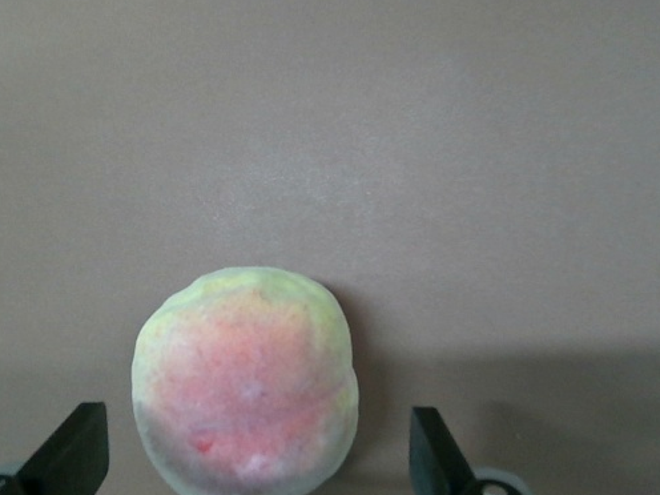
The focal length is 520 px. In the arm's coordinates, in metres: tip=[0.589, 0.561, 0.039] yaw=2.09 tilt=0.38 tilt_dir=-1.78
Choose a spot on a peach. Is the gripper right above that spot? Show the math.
Peach: at (246, 389)
Where the gripper would land: (263, 417)
Offset right in the image ≈ 0.005 m, ignoring height (the point only appears left of the landing spot because of the viewpoint)
Offset up in the image ≈ 0.013 m
Image right, in the arm's axes = (cos(yaw), sin(yaw)) = (cos(2.09), sin(2.09)) = (-0.496, 0.868)
Image up, in the arm's axes = (-sin(yaw), cos(yaw)) = (-0.868, -0.496)
Move = offset right × image right + offset up × image up = 0.005 × (-0.496, 0.868) + 0.013 × (-0.868, -0.496) = (-0.014, -0.002) m
New position = tip + move = (0.589, 0.561) + (-0.014, -0.002) = (0.575, 0.559) m
Length of the move = √((-0.014)² + (-0.002)²) = 0.014 m
Lined up (within 0.02 m)? 0.014 < 0.02, so yes
